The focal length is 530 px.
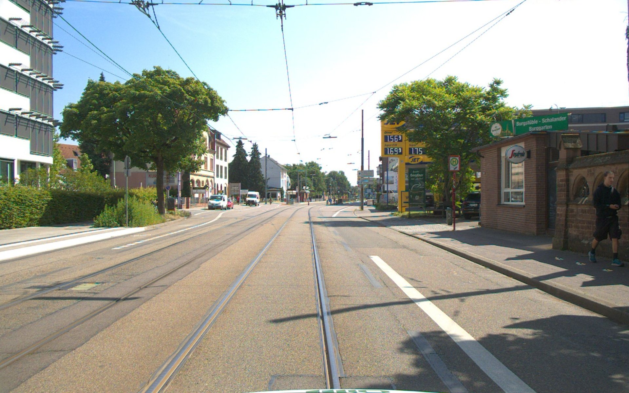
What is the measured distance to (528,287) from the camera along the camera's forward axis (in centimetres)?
962

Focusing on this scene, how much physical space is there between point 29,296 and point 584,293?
8.92 metres

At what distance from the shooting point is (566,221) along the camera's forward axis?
13.7 m

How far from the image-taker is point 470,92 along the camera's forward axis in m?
33.9

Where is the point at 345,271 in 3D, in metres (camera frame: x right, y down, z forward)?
(0.53, 1.57, 11.14)

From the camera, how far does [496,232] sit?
814 inches

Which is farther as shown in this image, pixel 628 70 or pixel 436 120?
pixel 436 120

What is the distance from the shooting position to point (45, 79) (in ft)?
141

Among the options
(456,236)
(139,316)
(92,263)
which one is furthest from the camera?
(456,236)

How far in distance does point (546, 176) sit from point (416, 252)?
20.7 feet

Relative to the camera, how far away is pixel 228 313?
23.7 feet

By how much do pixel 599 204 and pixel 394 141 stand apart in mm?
33673

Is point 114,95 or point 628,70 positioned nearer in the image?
point 628,70

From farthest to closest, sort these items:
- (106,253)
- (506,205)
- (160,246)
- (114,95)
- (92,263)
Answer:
(114,95) → (506,205) → (160,246) → (106,253) → (92,263)

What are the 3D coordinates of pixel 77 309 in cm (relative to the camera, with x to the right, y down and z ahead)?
(-348, 159, 758)

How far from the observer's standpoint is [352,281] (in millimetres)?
9789

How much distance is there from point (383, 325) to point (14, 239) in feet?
60.6

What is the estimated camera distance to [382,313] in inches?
279

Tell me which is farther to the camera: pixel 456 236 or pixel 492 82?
pixel 492 82

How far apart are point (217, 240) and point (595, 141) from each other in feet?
42.2

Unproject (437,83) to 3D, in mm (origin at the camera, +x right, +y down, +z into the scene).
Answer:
(8138, -7270, 36552)

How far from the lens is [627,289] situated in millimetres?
8445

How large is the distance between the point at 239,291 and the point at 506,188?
1561 centimetres
